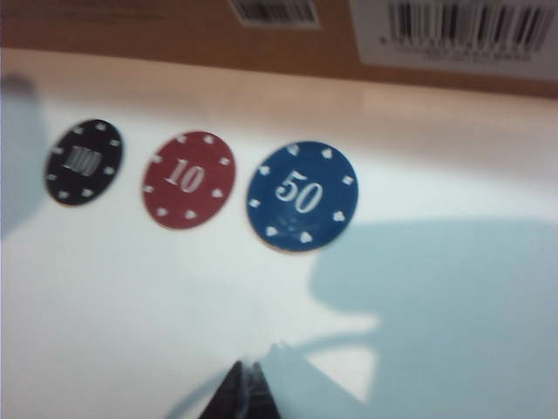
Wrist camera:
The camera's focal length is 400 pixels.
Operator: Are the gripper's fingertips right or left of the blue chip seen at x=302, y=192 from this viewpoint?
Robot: Left
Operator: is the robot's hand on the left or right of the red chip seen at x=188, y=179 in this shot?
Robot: Right
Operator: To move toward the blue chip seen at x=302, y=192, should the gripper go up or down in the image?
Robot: Up
